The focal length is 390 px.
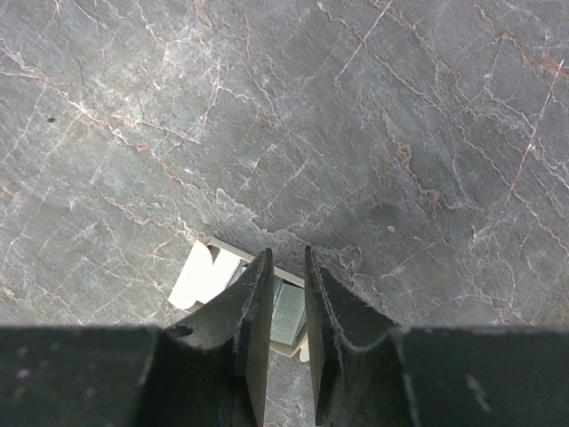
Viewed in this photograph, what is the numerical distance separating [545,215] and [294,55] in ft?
0.427

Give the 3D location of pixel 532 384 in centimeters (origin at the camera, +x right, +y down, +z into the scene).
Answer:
(2.0, 1.4, 3.0)

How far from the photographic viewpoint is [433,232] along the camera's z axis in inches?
6.66

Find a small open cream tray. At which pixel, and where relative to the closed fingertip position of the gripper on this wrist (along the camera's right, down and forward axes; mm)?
(200, 270), offset (-35, 6, 5)

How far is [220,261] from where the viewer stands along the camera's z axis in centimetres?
16.0

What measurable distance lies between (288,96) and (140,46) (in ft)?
0.200

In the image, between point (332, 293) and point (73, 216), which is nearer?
point (332, 293)

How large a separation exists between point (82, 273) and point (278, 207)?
3.62 inches

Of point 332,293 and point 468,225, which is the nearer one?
point 332,293

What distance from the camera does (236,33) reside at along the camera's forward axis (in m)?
0.151

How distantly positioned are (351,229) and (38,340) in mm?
144

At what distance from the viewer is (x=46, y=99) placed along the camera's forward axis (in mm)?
156

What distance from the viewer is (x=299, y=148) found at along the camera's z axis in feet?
0.527

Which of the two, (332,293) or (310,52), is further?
(310,52)

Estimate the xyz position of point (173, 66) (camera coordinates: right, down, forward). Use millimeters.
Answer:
(-44, -59, 154)

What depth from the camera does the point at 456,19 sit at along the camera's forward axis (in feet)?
0.494

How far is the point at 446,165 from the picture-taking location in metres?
0.163

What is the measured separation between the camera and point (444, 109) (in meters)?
0.158
